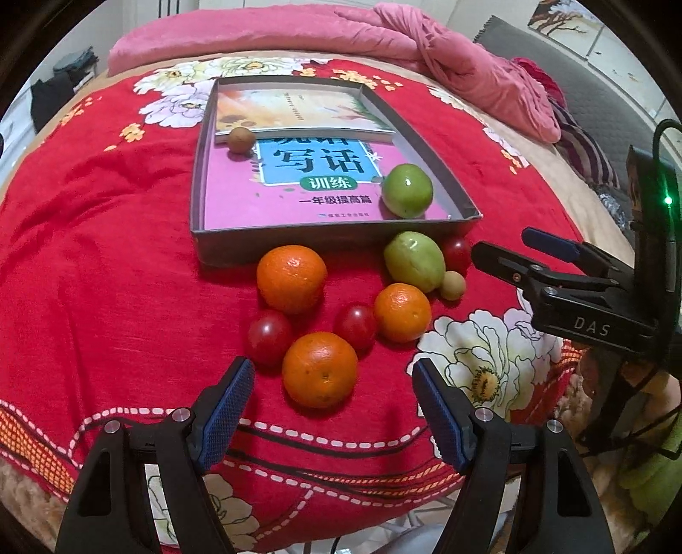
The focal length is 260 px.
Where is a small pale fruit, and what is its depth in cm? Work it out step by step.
Pixel: (452, 286)
Endpoints: (448, 301), (458, 272)
Span in the image = √((458 - 448)² + (301 - 272)²) = 31 px
Physical span ≈ 2.3 cm
Distance = focal length · physical span / span in the image = 260 · 2.3 / 31 = 19.3 cm
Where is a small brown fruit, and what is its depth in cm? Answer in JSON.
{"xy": [241, 139], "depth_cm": 19.3}
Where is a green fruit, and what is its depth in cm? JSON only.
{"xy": [406, 191], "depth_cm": 18.4}
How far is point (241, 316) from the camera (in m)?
0.148
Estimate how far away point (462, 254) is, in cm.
19.5
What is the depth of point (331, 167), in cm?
22.3
